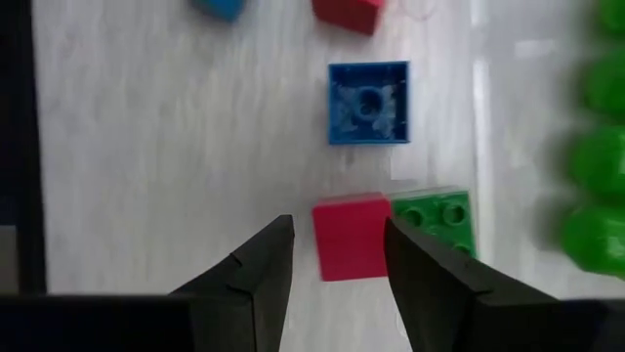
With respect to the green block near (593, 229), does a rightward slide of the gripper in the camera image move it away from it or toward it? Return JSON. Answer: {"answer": "toward it"}
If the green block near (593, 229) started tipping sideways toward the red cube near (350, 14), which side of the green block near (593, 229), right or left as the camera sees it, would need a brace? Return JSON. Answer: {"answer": "left"}
